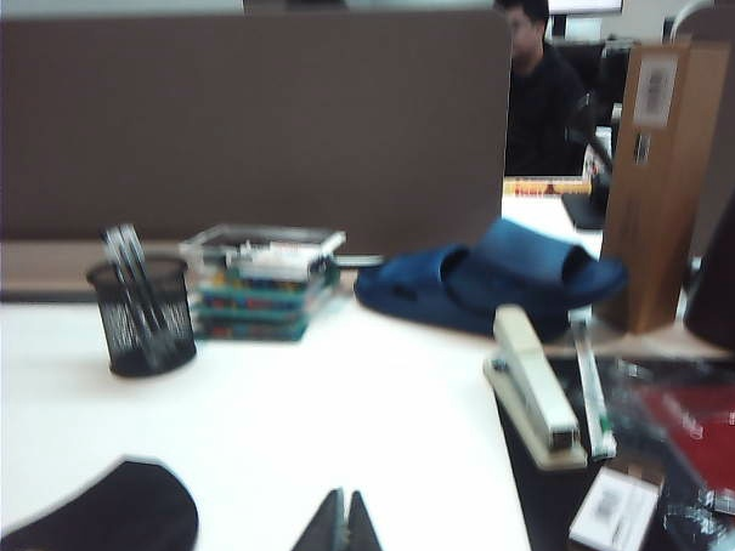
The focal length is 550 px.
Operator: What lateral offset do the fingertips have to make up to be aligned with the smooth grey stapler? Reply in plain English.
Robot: Just about 4.2 inches to the right.
